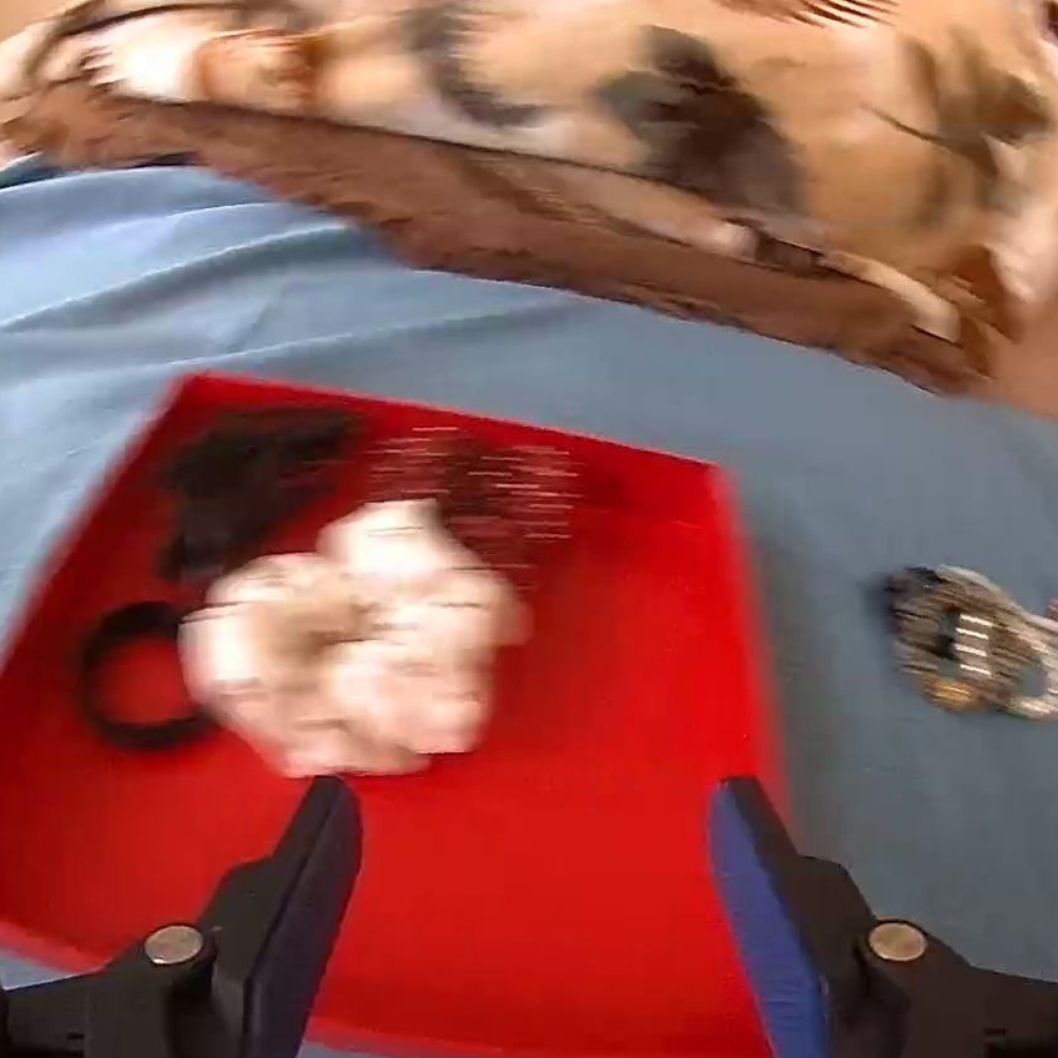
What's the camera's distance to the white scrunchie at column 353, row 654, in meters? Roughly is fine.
Looks like 0.22m.
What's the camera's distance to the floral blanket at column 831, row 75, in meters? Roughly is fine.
Looks like 0.37m.
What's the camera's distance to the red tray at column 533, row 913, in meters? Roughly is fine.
Looks like 0.20m.
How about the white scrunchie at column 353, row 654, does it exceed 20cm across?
No
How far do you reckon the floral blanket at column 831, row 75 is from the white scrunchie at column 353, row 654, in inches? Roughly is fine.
roughly 17in
